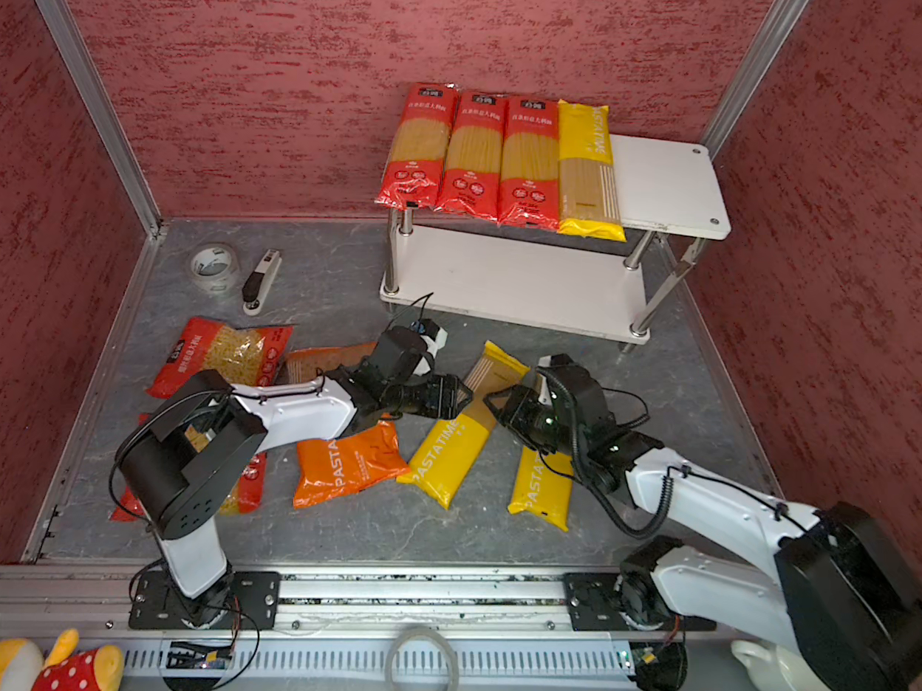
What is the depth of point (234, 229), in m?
1.223
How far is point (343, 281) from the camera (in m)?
1.136
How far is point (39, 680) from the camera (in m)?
0.646
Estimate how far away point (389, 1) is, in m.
0.872
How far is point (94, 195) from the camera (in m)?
1.045
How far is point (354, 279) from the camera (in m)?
1.133
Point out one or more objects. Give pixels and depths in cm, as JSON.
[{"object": "yellow spaghetti bag crosswise", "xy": [587, 194], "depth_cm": 75.7}, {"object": "clear packing tape roll", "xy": [216, 266], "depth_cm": 114.6}, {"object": "black white stapler", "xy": [258, 284], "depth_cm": 107.7}, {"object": "yellow plush toy", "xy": [11, 678], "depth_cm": 63.8}, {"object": "aluminium base rail", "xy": [281, 622], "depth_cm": 75.4}, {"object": "grey ring", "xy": [417, 630], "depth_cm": 75.6}]
